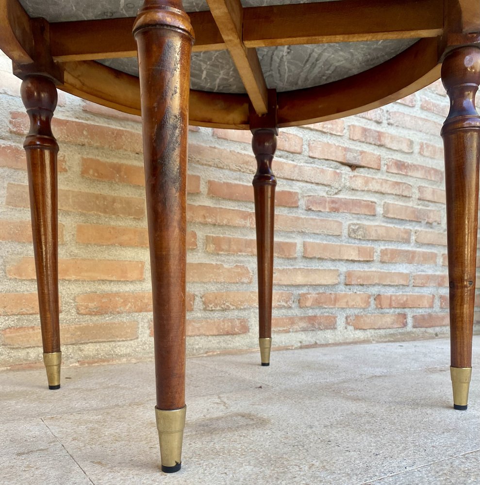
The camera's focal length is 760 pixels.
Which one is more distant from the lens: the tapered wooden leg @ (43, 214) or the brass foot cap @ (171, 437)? The tapered wooden leg
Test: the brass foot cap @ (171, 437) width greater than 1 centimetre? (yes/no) Yes
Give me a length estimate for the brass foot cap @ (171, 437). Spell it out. Six centimetres
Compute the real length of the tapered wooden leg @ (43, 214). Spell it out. Forty-two centimetres
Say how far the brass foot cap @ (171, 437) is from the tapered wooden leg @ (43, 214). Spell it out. Forty centimetres
